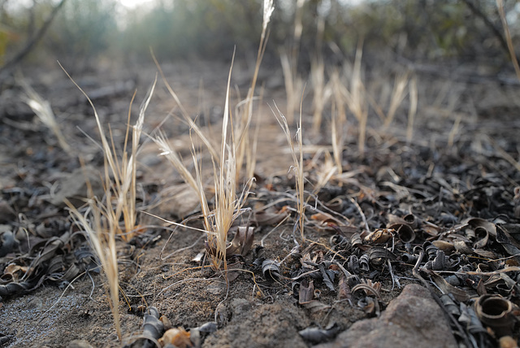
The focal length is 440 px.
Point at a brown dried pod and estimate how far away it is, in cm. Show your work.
Pixel: (496, 314)
Edges: (480, 296), (512, 332)
Size in the image = sqrt((512 - 480)^2 + (332 - 296)^2) = 48 px
Real size: about 2.8 cm
Distance = focal length * real size / size in the image = 440 * 2.8 / 48 = 25.7 cm
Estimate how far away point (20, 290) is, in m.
0.314
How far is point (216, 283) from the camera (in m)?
0.299
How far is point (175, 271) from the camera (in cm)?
31.6
